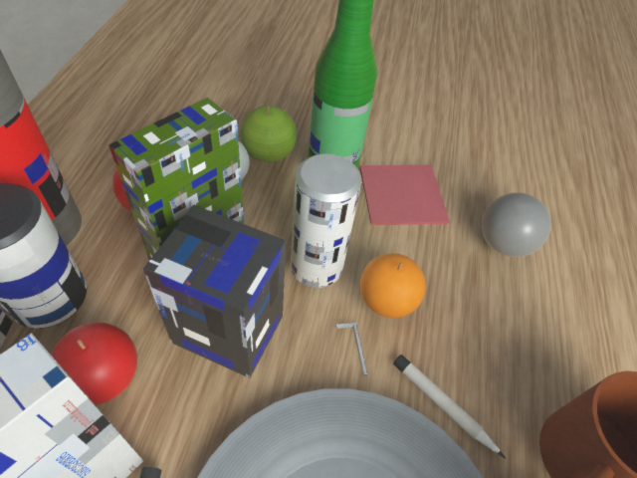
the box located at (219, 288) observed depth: 33 centimetres.
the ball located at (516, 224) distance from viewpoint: 47 centimetres.
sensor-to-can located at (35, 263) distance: 37 centimetres.
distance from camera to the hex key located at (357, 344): 44 centimetres.
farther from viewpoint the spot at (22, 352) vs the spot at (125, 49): The spot at (125, 49).
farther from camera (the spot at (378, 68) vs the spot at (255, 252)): The spot at (378, 68).
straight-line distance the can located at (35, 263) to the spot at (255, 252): 17 centimetres.
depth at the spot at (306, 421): 39 centimetres.
